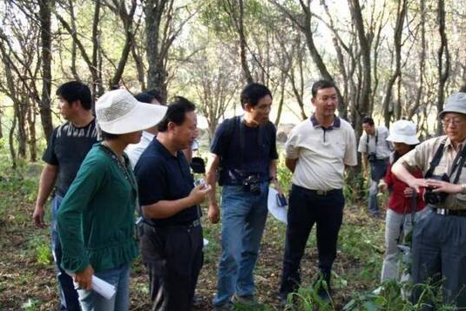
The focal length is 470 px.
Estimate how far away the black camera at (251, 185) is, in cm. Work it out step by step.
Edge pixels: (253, 174), (253, 194)
Real size: about 16.0 cm
Size in pixels = 194 - 174 = 20 px
Distance = focal length * real size / size in pixels = 470 * 16.0 / 20 = 376.0 cm
